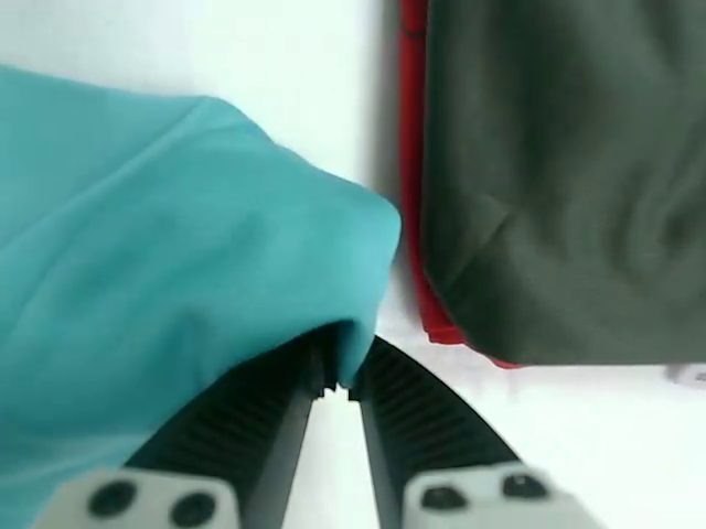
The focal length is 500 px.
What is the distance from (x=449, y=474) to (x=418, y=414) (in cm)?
1.9

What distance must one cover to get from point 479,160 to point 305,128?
0.057 metres

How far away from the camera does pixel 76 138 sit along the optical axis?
0.135 metres

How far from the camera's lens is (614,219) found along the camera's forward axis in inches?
4.41

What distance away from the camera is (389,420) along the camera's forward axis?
3.81 inches

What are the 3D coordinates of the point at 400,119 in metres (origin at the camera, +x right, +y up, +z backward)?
(0.010, 0.042, -0.142)

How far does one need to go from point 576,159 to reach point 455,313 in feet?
0.149

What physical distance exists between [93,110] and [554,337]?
132mm

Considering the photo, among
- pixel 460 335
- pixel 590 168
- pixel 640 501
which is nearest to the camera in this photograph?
pixel 590 168

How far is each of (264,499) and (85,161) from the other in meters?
0.103

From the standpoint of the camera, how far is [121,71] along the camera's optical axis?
145 millimetres

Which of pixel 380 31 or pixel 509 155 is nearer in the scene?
pixel 509 155

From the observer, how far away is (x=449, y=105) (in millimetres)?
120

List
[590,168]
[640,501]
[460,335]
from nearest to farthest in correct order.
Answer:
[590,168], [460,335], [640,501]

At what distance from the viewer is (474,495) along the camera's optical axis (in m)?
0.074

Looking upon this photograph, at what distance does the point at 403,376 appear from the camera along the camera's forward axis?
0.111m

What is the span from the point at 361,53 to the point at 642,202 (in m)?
0.087

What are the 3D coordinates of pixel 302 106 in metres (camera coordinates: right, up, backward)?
(-0.018, 0.047, -0.147)

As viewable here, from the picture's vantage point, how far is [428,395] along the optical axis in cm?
10.4

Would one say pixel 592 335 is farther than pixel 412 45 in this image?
No

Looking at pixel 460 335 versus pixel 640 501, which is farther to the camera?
pixel 640 501

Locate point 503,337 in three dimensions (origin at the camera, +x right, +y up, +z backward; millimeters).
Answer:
(33, -17, -117)

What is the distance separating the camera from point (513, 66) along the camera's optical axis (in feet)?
0.375
